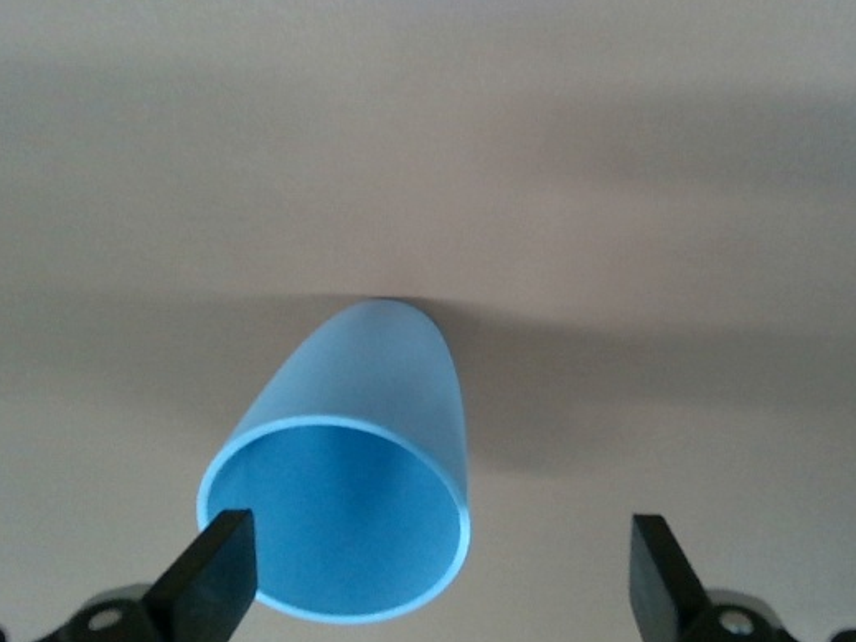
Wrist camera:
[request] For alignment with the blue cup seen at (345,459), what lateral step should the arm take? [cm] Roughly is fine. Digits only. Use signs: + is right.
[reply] -5
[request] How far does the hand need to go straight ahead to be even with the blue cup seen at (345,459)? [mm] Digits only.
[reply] 92
